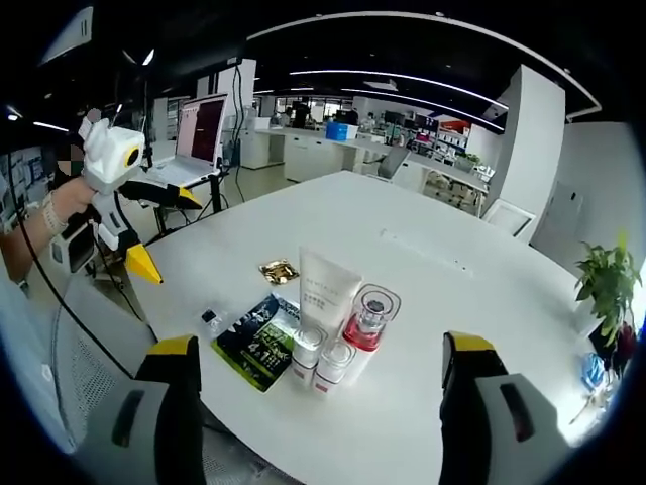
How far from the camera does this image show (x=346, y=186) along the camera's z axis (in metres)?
0.939

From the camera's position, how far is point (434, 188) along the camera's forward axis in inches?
148.38

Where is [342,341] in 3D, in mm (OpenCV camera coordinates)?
(20, 91, 181)

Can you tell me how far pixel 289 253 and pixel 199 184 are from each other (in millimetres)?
333

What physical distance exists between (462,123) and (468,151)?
0.803m

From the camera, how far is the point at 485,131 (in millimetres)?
3729

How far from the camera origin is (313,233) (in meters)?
0.564

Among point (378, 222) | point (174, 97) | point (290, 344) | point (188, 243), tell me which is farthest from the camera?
point (174, 97)

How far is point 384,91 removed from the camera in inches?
184.79

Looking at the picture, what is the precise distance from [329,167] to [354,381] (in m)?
2.787

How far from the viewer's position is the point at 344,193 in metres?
0.858

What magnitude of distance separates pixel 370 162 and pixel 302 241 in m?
2.942

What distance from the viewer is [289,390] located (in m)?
0.228

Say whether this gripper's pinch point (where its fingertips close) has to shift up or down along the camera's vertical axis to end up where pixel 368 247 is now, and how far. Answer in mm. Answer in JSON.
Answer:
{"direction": "up", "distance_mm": 44}

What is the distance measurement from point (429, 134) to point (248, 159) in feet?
12.664

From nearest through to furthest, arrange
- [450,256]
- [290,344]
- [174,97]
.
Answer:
1. [290,344]
2. [450,256]
3. [174,97]

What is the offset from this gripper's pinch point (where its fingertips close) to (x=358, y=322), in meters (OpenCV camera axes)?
(0.022, 0.015, 0.048)

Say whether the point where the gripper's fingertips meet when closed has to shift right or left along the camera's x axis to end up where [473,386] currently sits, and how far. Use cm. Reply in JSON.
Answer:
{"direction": "right", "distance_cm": 4.3}

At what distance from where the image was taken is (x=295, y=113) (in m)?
4.490

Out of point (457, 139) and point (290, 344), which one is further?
point (457, 139)

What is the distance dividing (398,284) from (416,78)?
16.521 ft

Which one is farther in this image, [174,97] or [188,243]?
[174,97]

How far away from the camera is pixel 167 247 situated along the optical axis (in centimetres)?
44.1

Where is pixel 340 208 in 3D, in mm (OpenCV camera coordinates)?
(67, -115, 720)

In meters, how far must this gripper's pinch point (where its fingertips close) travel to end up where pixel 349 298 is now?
0.048

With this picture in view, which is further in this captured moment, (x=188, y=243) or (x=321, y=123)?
(x=321, y=123)

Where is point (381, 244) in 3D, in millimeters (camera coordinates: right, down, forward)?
(161, 4, 557)
